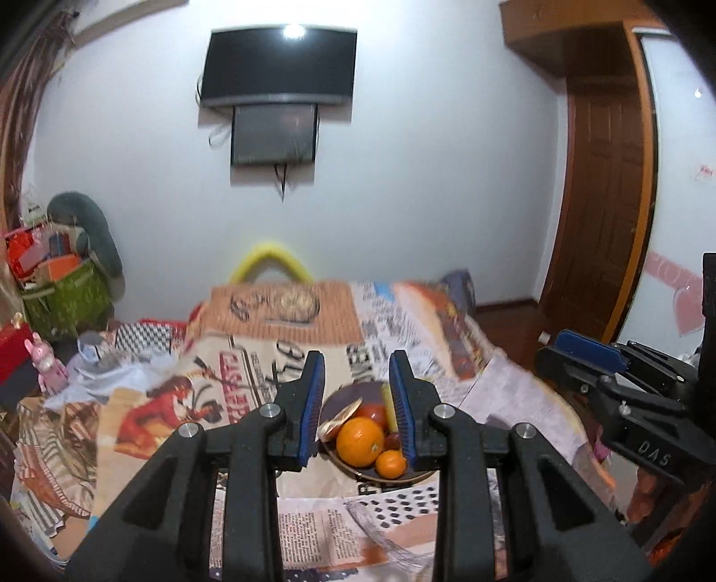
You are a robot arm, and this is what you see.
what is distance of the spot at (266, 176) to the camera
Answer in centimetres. 119.8 centimetres
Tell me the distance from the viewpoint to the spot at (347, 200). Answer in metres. 1.359 metres
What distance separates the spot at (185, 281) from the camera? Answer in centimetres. 126.4 centimetres
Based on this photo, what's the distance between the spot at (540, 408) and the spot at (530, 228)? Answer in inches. 71.9 inches
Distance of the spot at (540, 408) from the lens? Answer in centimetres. 40.5 centimetres
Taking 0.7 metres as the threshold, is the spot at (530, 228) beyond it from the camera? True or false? true
